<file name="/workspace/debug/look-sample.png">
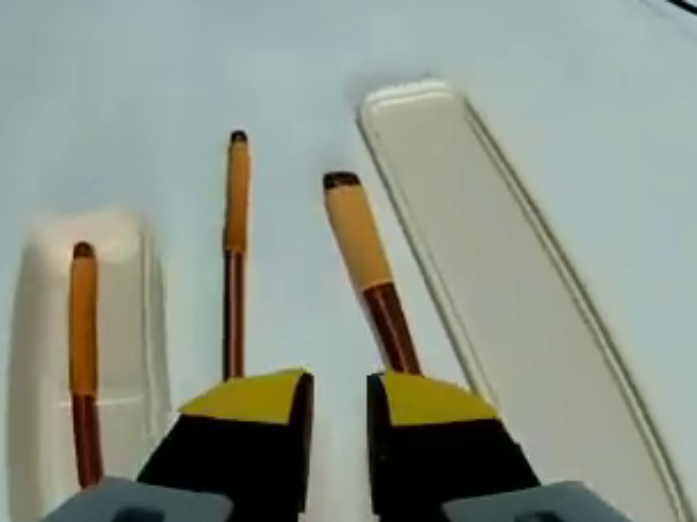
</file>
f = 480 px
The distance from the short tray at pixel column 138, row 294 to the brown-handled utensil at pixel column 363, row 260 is 85 millimeters.
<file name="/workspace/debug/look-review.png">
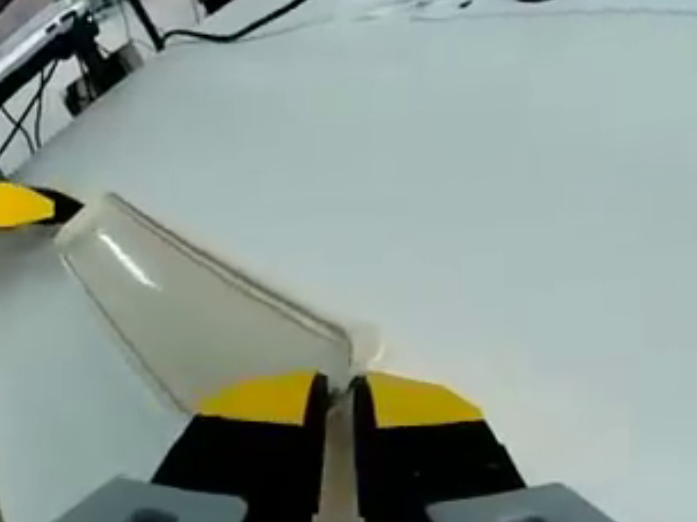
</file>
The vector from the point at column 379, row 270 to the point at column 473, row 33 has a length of 175 millimeters.
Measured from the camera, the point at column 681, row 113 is 144 millimeters away.
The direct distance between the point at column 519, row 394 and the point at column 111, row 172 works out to 329 millimeters.
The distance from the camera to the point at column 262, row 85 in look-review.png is 328 millimeters.
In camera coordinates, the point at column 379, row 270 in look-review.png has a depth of 162 millimeters.
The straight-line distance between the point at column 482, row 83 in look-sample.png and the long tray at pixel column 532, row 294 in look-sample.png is 123 millimeters.
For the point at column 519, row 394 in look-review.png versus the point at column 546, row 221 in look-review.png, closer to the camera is the point at column 519, row 394 in look-review.png.
